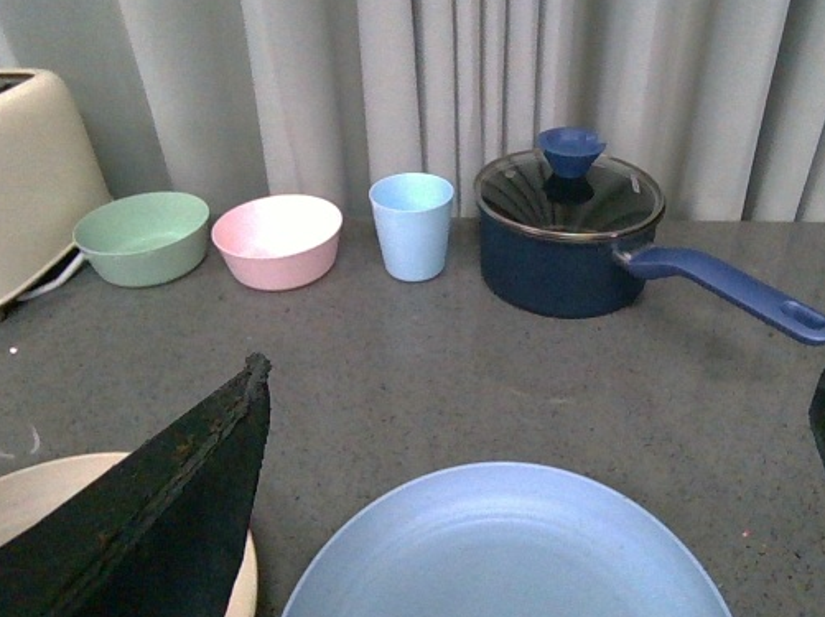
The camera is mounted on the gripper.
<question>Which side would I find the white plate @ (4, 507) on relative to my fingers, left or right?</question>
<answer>My answer: left.</answer>
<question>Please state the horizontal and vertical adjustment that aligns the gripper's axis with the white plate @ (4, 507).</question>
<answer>It's 283 mm left and 250 mm down.</answer>
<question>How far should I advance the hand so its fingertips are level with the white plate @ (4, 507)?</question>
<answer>Roughly 169 mm.</answer>
